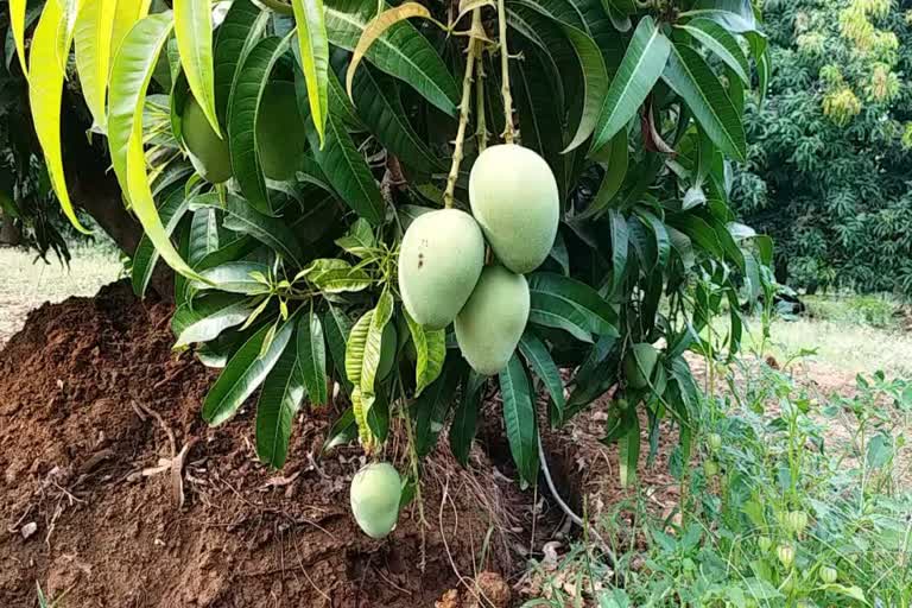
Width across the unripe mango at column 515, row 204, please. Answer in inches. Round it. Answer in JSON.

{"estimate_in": 3}

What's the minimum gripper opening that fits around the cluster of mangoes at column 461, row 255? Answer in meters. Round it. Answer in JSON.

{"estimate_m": 0.12}

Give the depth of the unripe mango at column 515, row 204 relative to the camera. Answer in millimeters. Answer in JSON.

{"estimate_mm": 924}

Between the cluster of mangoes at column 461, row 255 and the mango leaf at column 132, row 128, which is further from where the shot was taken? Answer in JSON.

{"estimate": "cluster of mangoes"}

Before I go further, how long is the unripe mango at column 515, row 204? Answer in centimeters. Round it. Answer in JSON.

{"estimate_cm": 11}

